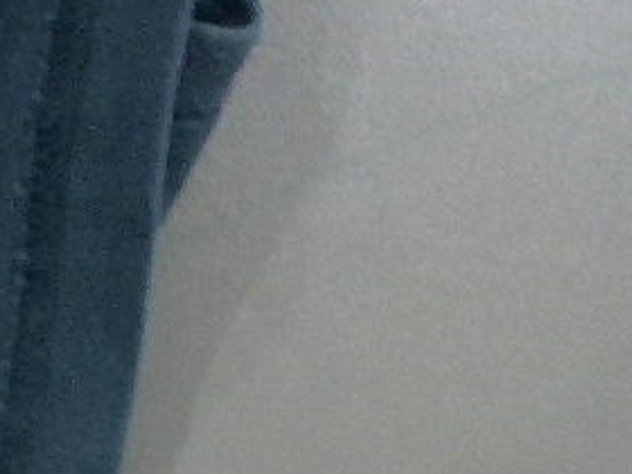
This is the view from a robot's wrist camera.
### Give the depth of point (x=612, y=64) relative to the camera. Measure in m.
0.177

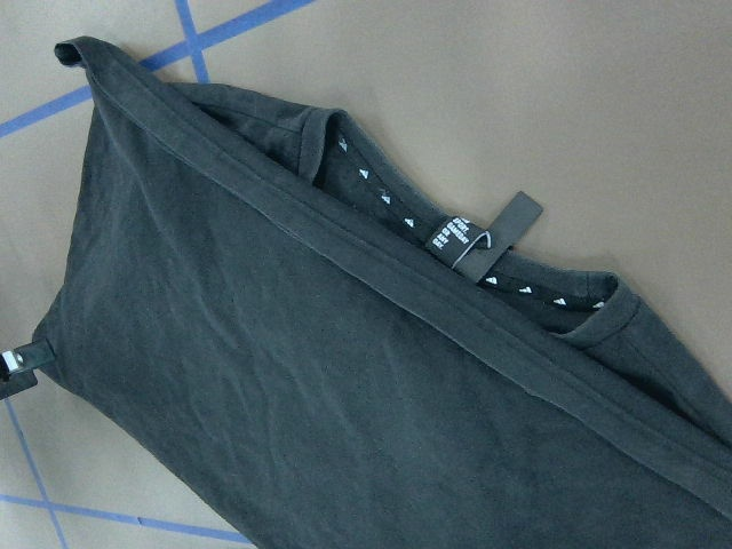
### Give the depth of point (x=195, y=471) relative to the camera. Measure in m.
0.463

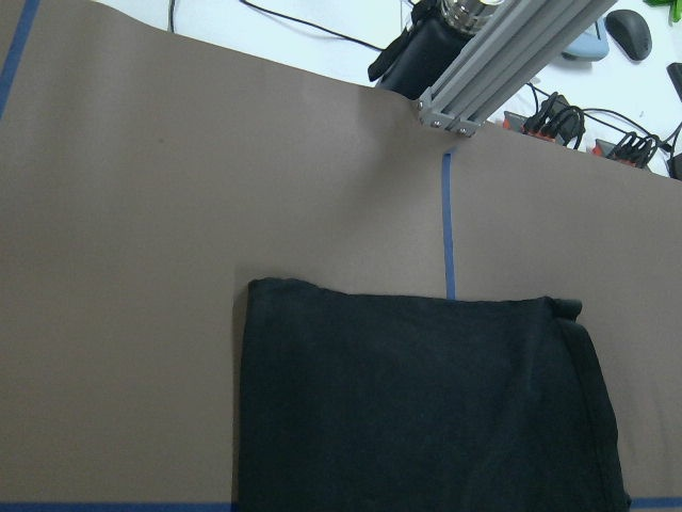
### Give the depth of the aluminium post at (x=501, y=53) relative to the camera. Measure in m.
0.436

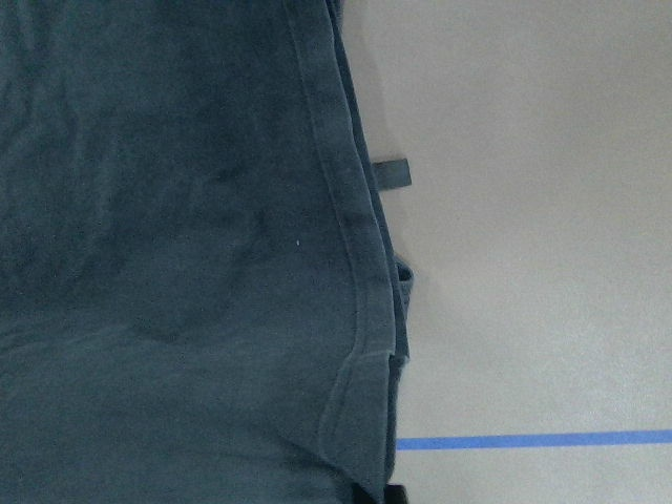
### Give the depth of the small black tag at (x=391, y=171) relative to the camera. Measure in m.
0.278

